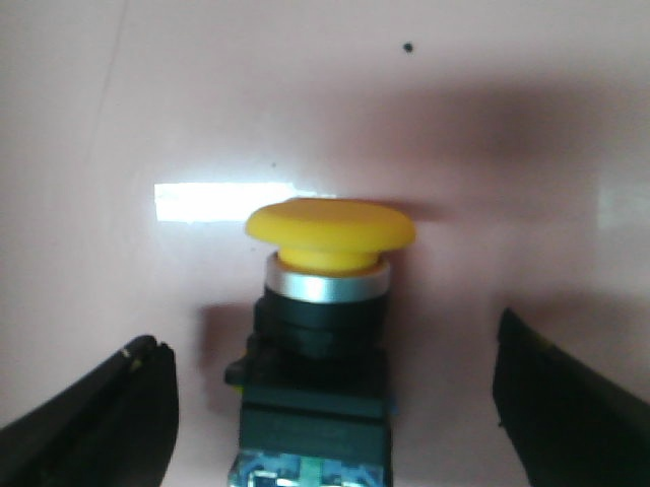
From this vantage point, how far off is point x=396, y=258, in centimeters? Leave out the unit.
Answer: 13.7
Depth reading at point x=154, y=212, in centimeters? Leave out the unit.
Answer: 14.0
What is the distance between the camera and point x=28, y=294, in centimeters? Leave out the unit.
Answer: 14.4
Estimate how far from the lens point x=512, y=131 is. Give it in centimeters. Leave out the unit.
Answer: 13.0
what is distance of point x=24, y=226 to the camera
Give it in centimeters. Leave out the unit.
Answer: 14.2
